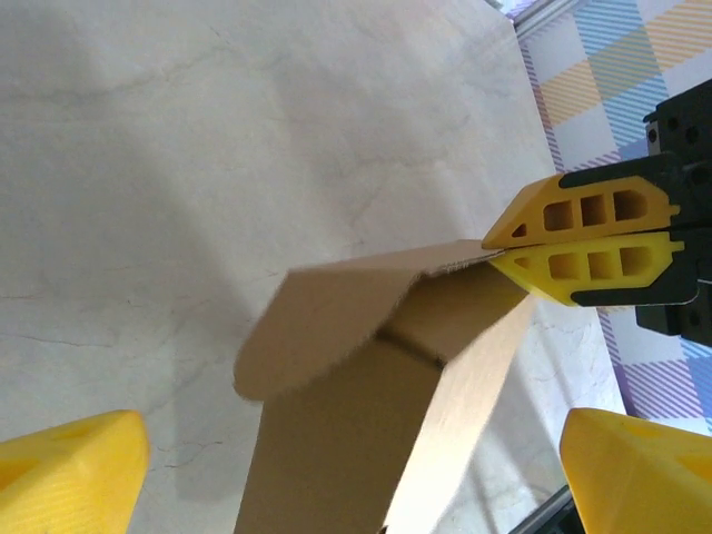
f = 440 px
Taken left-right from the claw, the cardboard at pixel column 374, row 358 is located 0.006 m to the right.
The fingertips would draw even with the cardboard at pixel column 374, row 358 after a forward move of 0.029 m.
